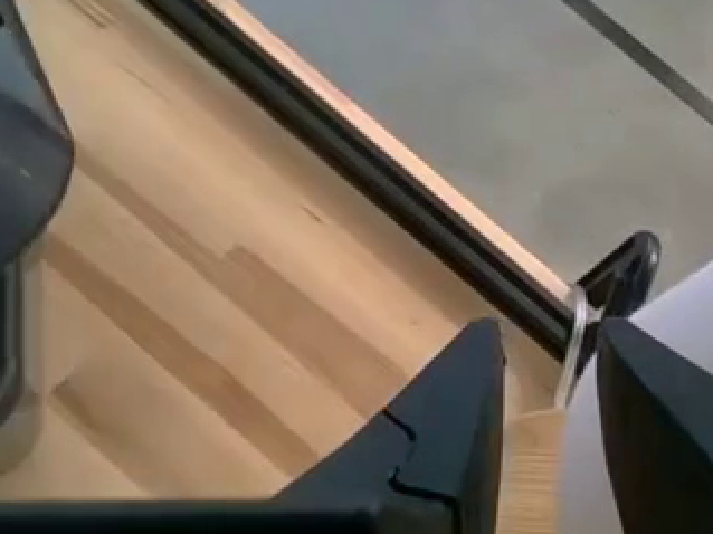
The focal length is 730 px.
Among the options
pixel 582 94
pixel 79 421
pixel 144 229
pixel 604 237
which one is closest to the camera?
pixel 79 421

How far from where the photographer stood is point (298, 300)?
39.5 centimetres

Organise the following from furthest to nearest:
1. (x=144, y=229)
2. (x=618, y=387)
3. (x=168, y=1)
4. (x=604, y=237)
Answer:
(x=604, y=237), (x=168, y=1), (x=144, y=229), (x=618, y=387)

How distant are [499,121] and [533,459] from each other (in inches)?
52.46

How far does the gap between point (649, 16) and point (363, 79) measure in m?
0.896

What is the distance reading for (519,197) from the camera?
1.518 meters

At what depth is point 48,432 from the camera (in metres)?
0.349

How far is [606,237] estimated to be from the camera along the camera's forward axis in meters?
1.524

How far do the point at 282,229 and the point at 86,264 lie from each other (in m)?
0.097

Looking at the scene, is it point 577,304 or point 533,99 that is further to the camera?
point 533,99

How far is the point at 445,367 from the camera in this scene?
0.087 metres

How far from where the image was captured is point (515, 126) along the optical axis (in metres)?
1.604

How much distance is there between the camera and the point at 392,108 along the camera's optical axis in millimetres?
1546

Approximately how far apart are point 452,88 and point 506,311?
1280 mm

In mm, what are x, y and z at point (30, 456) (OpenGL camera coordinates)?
(-136, -81, -343)

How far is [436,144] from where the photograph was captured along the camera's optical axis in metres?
1.530

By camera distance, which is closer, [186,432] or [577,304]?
[186,432]

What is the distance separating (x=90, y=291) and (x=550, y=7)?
5.589 feet

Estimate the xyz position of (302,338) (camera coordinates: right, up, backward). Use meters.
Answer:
(-0.025, -0.036, -0.387)

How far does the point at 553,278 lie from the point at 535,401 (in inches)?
2.88

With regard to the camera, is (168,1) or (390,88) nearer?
(168,1)

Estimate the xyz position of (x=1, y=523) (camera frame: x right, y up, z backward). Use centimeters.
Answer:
(-1.7, -1.2, -3.9)

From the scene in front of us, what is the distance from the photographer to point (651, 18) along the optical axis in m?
1.870
